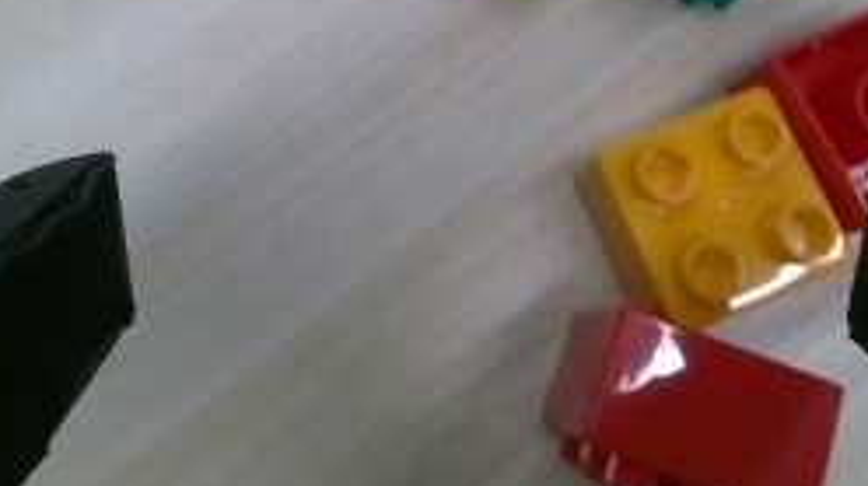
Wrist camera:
Q1. For a two-finger grasp, how wide is the yellow brick seen at <701, 194>? Write numbers in words.
A1. three centimetres

Q2. How far from the camera would you say the yellow brick seen at <701, 194> is? Write numbers in words.
A2. twelve centimetres

